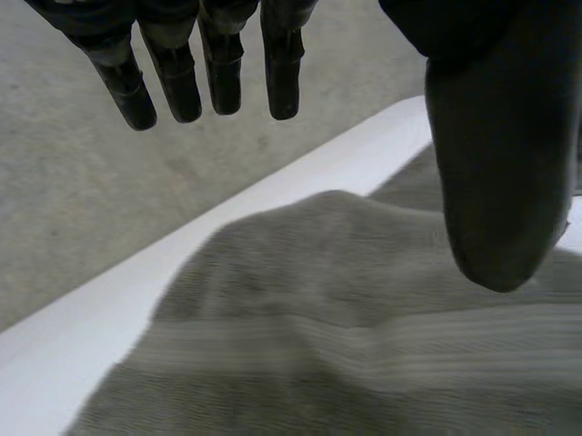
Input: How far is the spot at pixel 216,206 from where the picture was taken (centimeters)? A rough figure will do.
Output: Roughly 72cm.
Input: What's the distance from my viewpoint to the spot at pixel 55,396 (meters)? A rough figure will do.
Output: Roughly 0.38m.
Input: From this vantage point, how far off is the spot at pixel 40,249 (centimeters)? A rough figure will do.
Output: Roughly 58cm.
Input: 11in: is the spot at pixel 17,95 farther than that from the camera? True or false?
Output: True.
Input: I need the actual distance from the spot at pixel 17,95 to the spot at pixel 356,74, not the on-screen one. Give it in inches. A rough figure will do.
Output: Roughly 27in.
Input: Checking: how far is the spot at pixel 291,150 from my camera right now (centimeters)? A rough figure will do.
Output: Roughly 81cm.
